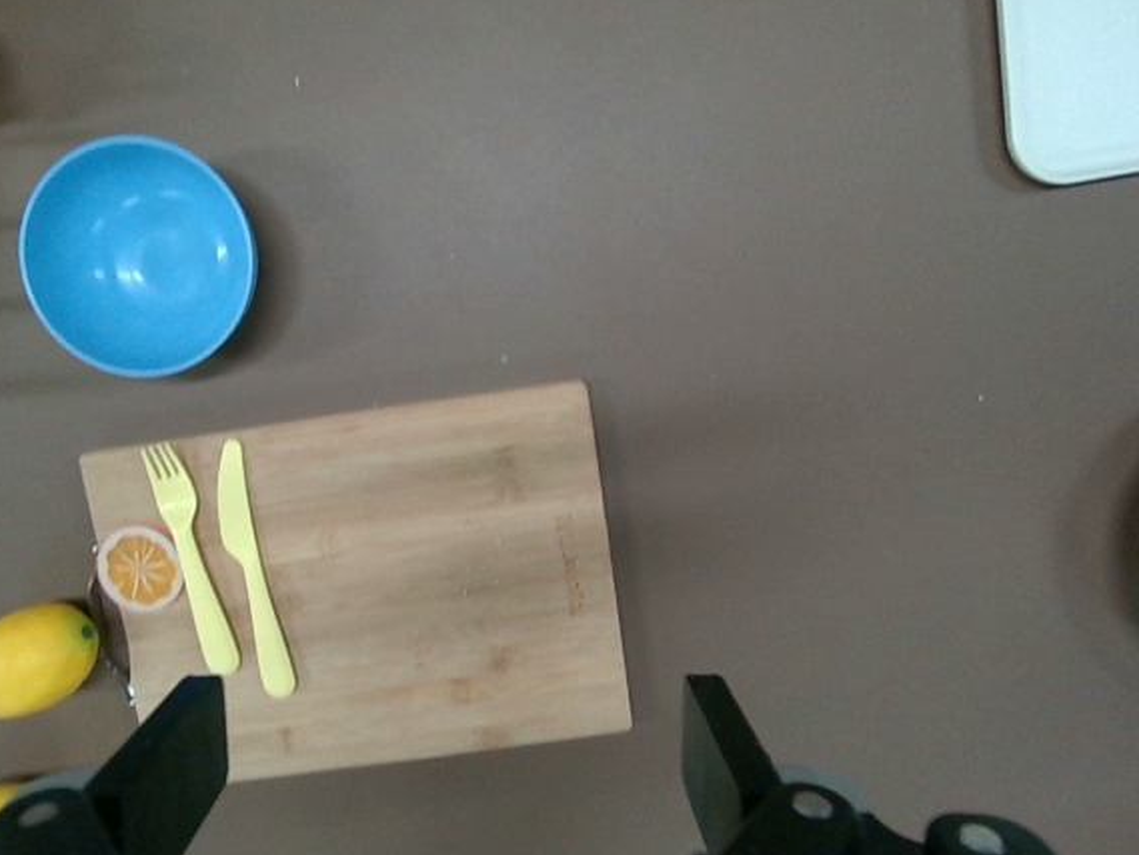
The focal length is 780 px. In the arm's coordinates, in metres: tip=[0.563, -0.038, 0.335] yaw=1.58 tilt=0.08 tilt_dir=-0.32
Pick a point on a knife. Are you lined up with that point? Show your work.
Knife: pixel (233, 489)
Where the gripper would land: (502, 412)
Offset right in the picture ~ -0.173 m
Offset up in the picture ~ -0.047 m
Picture right, in the arm's axes = (cos(yaw), sin(yaw)) = (cos(1.58), sin(1.58)) = (-0.009, 1.000)
Picture up, in the arm's axes = (-sin(yaw), cos(yaw)) = (-1.000, -0.009)
Move = offset right * picture right + offset up * picture up = -0.173 * (-0.009, 1.000) + (-0.047) * (-1.000, -0.009) = (0.049, -0.173) m
Goal = tip + move = (0.563, -0.038) + (0.049, -0.173) = (0.612, -0.211) m
Length of the move = sqrt(0.049**2 + (-0.173)**2) = 0.180 m
Lined up (within 0.02 m)? 0.180 >= 0.02, so no
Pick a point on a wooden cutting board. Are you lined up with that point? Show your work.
Wooden cutting board: pixel (433, 539)
Where the gripper would land: (502, 412)
Offset right in the picture ~ -0.046 m
Offset up in the picture ~ -0.083 m
Picture right, in the arm's axes = (cos(yaw), sin(yaw)) = (cos(1.58), sin(1.58)) = (-0.009, 1.000)
Picture up, in the arm's axes = (-sin(yaw), cos(yaw)) = (-1.000, -0.009)
Move = offset right * picture right + offset up * picture up = -0.046 * (-0.009, 1.000) + (-0.083) * (-1.000, -0.009) = (0.083, -0.045) m
Goal = tip + move = (0.563, -0.038) + (0.083, -0.045) = (0.646, -0.083) m
Length of the move = sqrt(0.083**2 + (-0.045)**2) = 0.094 m
Lined up (within 0.02 m)? 0.094 >= 0.02, so no
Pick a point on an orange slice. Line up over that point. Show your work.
Orange slice: pixel (141, 575)
Where the gripper would land: (502, 412)
Offset right in the picture ~ -0.237 m
Offset up in the picture ~ -0.104 m
Picture right, in the arm's axes = (cos(yaw), sin(yaw)) = (cos(1.58), sin(1.58)) = (-0.009, 1.000)
Picture up, in the arm's axes = (-sin(yaw), cos(yaw)) = (-1.000, -0.009)
Move = offset right * picture right + offset up * picture up = -0.237 * (-0.009, 1.000) + (-0.104) * (-1.000, -0.009) = (0.106, -0.236) m
Goal = tip + move = (0.563, -0.038) + (0.106, -0.236) = (0.669, -0.274) m
Length of the move = sqrt(0.106**2 + (-0.236)**2) = 0.259 m
Lined up to begin with (within 0.02 m)? 0.259 >= 0.02, so no
